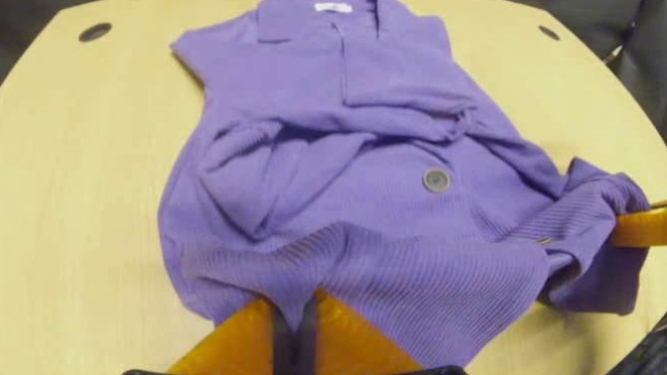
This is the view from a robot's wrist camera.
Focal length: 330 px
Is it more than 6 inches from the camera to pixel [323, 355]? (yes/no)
No.
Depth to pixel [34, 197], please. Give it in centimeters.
About 21.2 centimeters.
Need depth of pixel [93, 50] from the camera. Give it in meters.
About 0.338 meters.
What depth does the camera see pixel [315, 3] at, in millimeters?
About 410 millimeters.
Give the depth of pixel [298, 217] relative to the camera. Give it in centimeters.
About 23.4 centimeters.
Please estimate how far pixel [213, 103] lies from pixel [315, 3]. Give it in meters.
About 0.282 meters.
